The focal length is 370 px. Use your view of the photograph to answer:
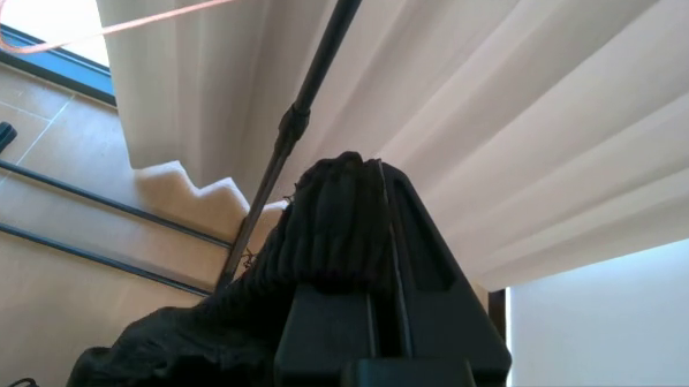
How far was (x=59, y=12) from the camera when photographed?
108.9 cm

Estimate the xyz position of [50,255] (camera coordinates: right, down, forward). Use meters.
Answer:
(-0.822, 0.172, 1.023)

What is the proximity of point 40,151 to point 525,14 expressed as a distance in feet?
4.381

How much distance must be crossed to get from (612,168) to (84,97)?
1.540m

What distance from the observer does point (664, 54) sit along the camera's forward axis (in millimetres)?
557

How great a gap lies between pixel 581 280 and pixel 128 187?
1.449m

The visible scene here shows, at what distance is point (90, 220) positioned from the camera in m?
1.100

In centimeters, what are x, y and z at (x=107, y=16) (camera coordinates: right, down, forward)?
(-44.4, -33.2, 68.6)

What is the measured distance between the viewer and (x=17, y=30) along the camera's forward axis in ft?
3.877

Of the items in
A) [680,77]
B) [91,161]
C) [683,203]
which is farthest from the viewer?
[91,161]

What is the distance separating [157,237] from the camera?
115.2 centimetres

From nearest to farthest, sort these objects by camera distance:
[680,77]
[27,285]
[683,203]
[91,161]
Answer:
[680,77] → [683,203] → [27,285] → [91,161]

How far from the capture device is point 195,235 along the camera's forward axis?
1198 mm

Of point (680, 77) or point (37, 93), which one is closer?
point (680, 77)

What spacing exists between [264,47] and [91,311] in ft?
2.792

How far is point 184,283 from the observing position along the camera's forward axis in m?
1.122

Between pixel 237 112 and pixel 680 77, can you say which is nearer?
pixel 680 77

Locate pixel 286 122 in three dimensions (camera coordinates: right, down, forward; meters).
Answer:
(-0.074, -0.090, 0.475)

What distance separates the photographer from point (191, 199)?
1.245m

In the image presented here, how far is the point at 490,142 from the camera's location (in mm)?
778

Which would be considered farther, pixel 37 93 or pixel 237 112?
pixel 37 93

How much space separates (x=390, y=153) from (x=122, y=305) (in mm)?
854

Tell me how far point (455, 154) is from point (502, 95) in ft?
0.600
